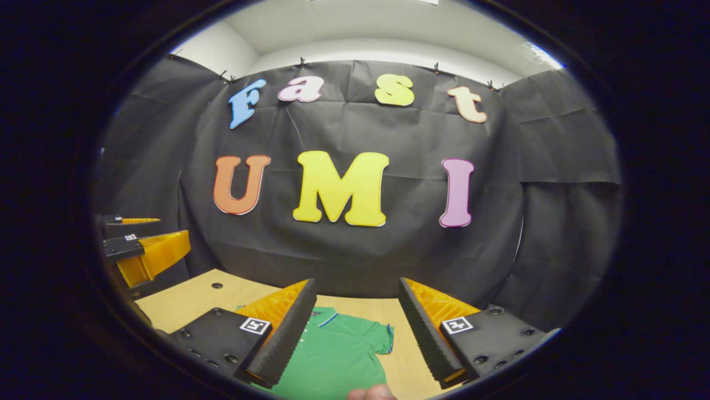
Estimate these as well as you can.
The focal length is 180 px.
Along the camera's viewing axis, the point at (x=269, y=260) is 646 millimetres out.
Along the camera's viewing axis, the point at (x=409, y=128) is 645 millimetres out.
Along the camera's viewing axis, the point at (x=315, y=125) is 650 millimetres out.
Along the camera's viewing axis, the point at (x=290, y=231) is 644 millimetres out.
